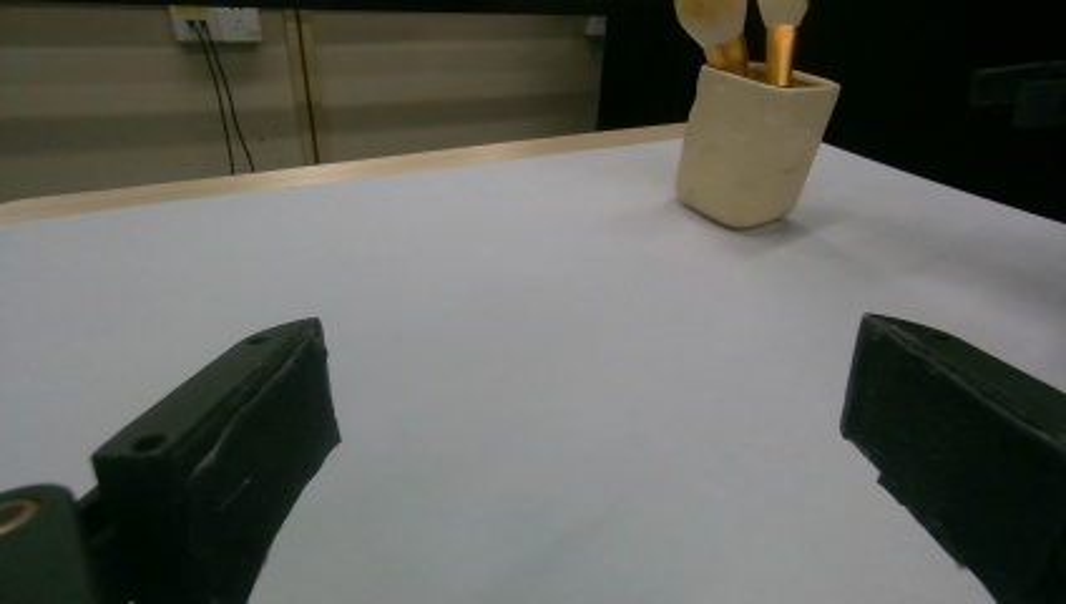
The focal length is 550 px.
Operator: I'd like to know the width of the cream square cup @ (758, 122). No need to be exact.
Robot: About 9 centimeters.
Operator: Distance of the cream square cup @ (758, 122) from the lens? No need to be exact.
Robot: 38 centimeters.
